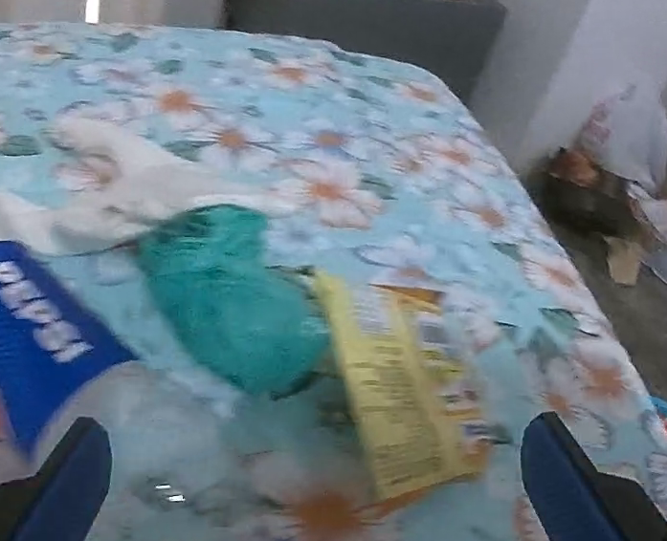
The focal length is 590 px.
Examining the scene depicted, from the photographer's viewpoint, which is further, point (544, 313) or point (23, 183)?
point (544, 313)

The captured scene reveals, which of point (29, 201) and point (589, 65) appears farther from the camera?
point (589, 65)

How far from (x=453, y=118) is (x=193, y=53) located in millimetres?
243

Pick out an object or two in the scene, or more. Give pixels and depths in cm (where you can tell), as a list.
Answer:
- clear Pepsi bottle [86, 389]
- yellow snack wrapper [407, 389]: 24.0 cm
- teal crumpled cloth [239, 303]: 24.3 cm

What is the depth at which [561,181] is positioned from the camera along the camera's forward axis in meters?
1.33

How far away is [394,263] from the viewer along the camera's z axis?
34.7 centimetres

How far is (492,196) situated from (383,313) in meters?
0.23

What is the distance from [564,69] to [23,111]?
127.0 centimetres

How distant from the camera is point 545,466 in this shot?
102mm

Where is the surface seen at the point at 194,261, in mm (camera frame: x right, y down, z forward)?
(-61, -4, 256)

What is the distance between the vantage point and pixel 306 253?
13.18 inches

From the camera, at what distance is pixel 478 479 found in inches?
10.19

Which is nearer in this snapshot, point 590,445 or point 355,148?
point 590,445

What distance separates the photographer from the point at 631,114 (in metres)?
1.40

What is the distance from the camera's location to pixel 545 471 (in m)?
0.10

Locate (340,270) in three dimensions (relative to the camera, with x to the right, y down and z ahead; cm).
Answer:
(0.4, 0.0, 33.0)

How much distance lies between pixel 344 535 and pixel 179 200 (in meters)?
0.21

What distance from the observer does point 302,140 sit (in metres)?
0.42
